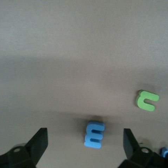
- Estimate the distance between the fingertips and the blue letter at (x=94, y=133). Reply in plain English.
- 2.4 centimetres from the fingertips.
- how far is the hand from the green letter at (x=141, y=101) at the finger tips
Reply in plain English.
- The green letter at (x=141, y=101) is 8.2 centimetres away.
